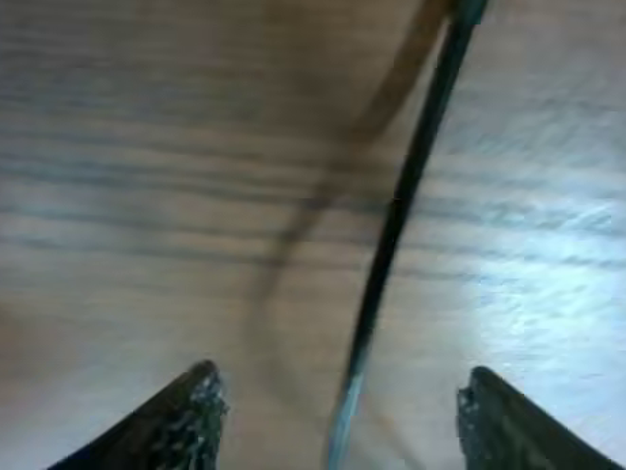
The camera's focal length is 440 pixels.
To be in line with the charger at pixel [398, 212], the fingertips should slide 0.5 inches right.
Depth-wise, along the approach, the charger at pixel [398, 212] lies in front of the fingers by 0.9 inches.
